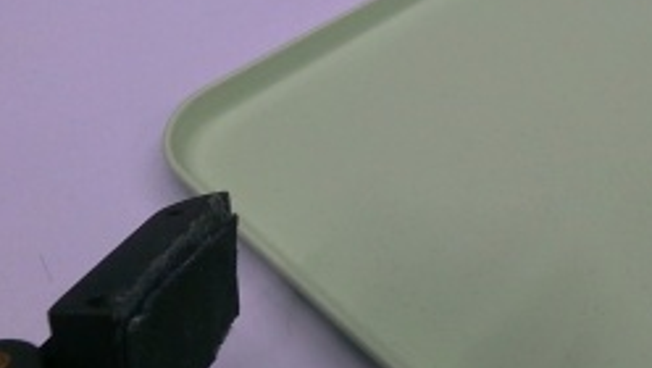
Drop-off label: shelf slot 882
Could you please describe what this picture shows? A black gripper finger is next to the corner of a pale green tray that rests on a light purple surface.
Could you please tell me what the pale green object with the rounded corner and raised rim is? It looks like a shallow tray.
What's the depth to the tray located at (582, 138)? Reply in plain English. The tray located at (582, 138) lies at roughly 222 mm from the camera.
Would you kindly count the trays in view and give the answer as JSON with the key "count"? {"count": 1}
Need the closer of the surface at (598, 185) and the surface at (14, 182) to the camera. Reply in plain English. The nearer to the camera, of the surface at (598, 185) and the surface at (14, 182), is the surface at (598, 185).
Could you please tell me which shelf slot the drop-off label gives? Shelf slot 882.
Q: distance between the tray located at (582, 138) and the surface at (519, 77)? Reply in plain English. The direct distance between the tray located at (582, 138) and the surface at (519, 77) works out to 45 mm.
